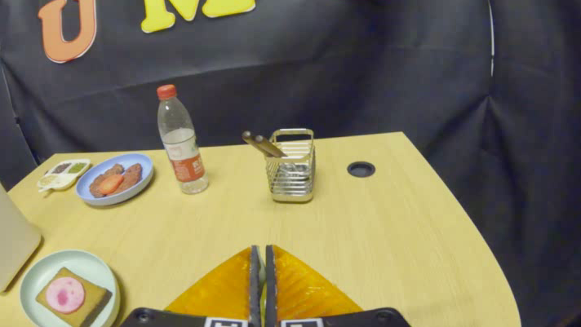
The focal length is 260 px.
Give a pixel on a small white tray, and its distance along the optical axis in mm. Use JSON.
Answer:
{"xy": [62, 174], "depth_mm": 536}

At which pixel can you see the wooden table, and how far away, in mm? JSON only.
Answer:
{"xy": [390, 245], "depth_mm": 332}

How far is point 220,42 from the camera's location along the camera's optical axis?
0.63 m

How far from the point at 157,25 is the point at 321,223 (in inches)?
28.88

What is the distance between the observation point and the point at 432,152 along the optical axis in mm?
786

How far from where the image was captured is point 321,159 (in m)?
0.55

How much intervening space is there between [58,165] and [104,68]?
1.289ft

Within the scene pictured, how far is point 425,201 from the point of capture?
1.291 feet

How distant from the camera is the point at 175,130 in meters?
0.41

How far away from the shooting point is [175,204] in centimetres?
45.3

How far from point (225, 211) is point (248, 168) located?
0.474 feet

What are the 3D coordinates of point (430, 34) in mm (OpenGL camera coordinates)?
(411, 399, -580)

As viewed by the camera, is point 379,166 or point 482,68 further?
point 482,68

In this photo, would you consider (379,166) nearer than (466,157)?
Yes

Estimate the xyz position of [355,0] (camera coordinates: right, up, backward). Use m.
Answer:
(0.185, 0.484, -0.550)

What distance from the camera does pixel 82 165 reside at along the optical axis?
58.4 cm

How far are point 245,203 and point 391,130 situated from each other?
0.54 metres

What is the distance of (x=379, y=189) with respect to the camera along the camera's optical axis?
44.1 cm

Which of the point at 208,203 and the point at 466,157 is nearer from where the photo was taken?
the point at 208,203

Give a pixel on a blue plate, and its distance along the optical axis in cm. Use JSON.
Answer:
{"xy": [137, 185], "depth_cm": 46.9}

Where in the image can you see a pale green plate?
(36, 317)

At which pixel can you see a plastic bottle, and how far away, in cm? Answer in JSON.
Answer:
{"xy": [181, 142], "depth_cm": 42.6}

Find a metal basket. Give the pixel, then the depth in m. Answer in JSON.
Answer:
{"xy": [291, 170], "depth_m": 0.448}
